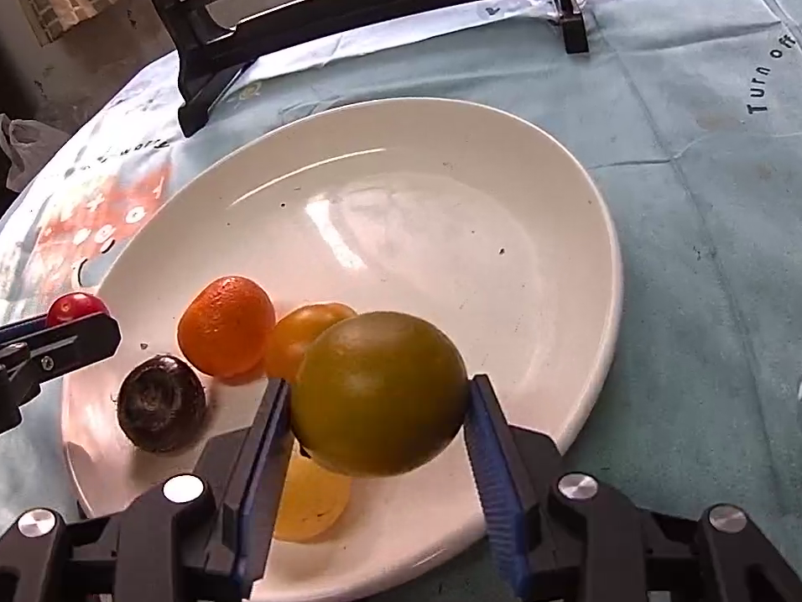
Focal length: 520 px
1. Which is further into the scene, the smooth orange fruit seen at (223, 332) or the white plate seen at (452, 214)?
The white plate.
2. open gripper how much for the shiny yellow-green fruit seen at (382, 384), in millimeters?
37 mm.
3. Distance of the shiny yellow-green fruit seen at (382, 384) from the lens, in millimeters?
100 mm.
